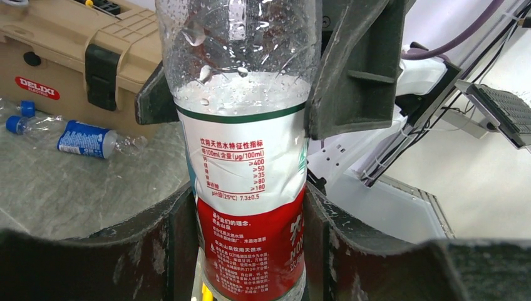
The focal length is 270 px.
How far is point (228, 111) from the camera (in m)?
0.082
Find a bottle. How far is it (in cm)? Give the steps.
Position in the image: (74, 137)
Edges: (72, 153), (78, 121)
Apparent size = √((78 - 72)² + (153 - 121)²) = 33 px
Actual size ≈ 6.1 cm
Distance = focal length · actual size / apparent size = 270 · 6.1 / 33 = 49.9 cm
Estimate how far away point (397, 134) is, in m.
0.701
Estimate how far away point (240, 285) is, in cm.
11.3
